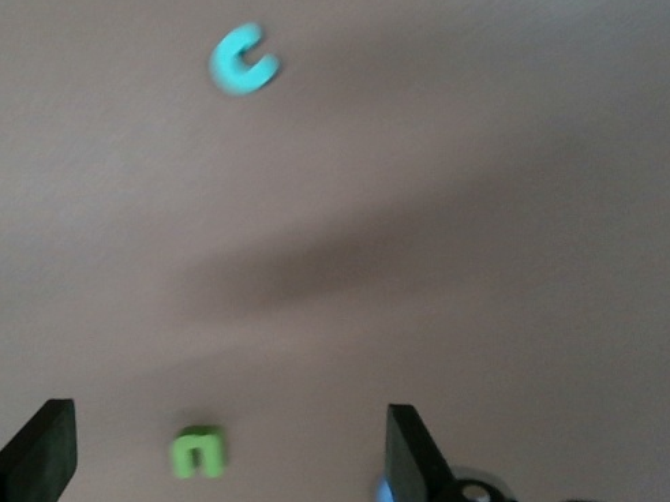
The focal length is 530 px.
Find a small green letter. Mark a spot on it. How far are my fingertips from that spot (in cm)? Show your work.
Where the fingertips would meet: pixel (231, 429), depth ≈ 16.4 cm
Small green letter: pixel (198, 445), depth ≈ 27.1 cm
Forward = object depth - fingertip depth = 27.1 - 16.4 = 10.7 cm
Right of the fingertips ≈ -2.4 cm
Down from the fingertips ≈ 4.9 cm
Total distance = √(forward² + right² + down²) = √(10.7² + (-2.4)² + 4.9²) = 12.0 cm
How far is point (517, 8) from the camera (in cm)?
22.1
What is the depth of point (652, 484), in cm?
26.0
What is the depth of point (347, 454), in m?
0.270
